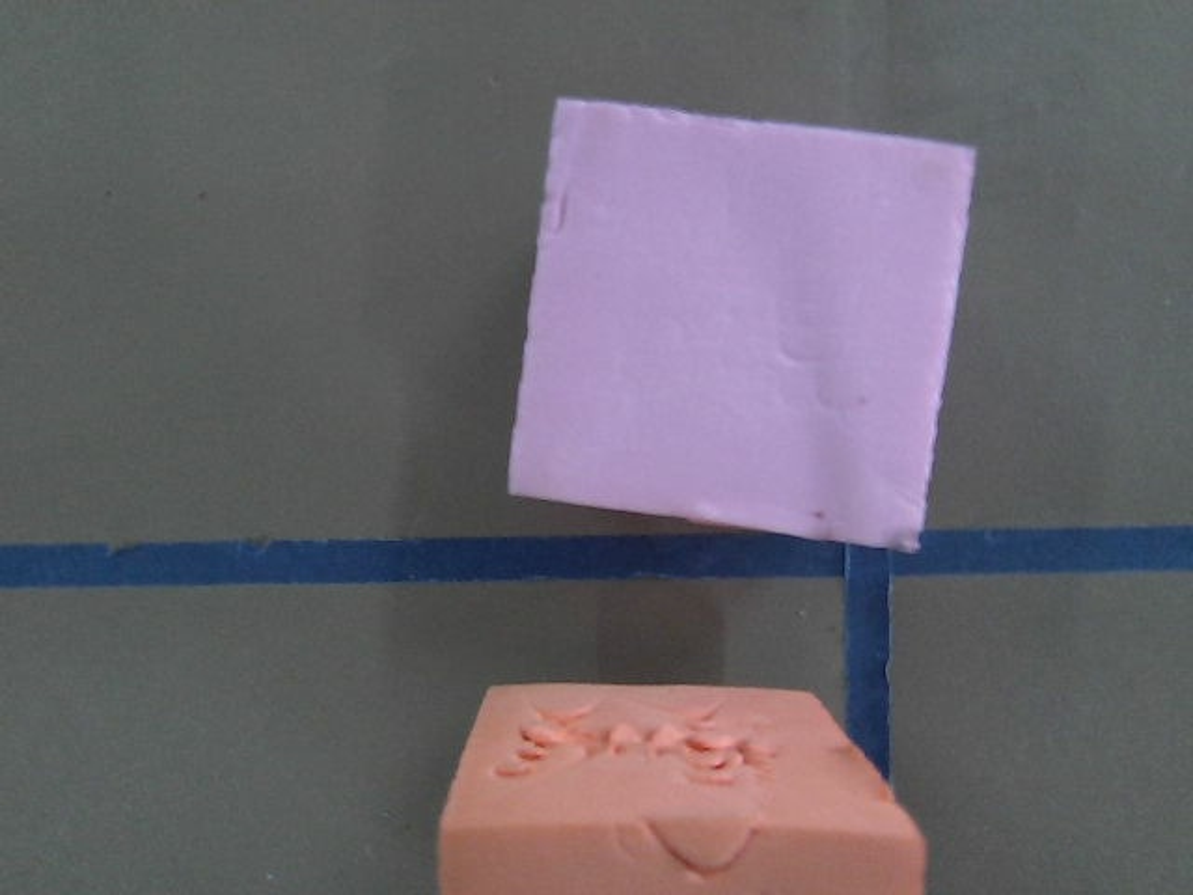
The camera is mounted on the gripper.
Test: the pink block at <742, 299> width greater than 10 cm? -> no
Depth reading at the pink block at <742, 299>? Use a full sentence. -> Seen from the camera, the pink block at <742, 299> lies at a depth of 12.7 cm.
